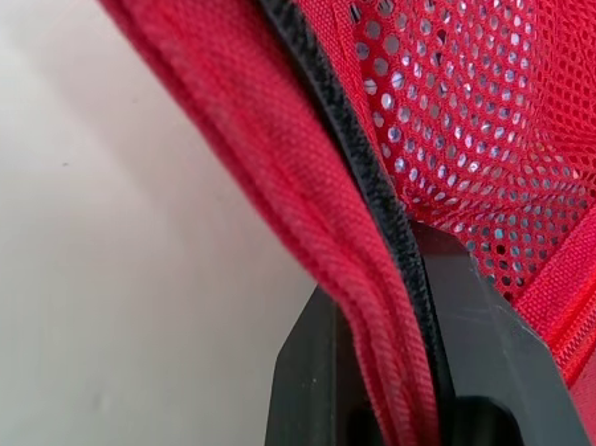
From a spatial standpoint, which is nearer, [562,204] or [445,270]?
[445,270]

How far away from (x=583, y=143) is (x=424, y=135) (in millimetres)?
52

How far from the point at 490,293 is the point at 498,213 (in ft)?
0.13

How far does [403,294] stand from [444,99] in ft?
0.14

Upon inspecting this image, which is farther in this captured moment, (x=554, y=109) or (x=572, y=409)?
(x=554, y=109)

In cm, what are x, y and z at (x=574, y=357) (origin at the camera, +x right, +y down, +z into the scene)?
(5.3, 2.6, 9.7)

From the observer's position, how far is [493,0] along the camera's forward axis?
0.307 ft

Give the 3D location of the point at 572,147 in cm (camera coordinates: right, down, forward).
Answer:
(6.2, -1.7, 11.1)

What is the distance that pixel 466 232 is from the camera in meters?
0.10

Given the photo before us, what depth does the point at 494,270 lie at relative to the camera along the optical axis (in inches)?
3.81

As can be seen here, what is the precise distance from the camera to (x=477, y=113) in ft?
0.30

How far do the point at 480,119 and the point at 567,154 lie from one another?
0.03 metres

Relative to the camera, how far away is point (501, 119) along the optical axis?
3.77 inches

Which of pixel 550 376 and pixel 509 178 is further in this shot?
pixel 509 178

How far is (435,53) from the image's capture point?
3.39 inches

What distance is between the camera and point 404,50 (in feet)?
0.27

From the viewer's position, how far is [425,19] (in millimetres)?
85

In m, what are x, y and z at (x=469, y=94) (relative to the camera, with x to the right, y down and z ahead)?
(0.031, -0.023, 0.091)

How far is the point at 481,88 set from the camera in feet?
0.30

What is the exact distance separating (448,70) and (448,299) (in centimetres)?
4.4
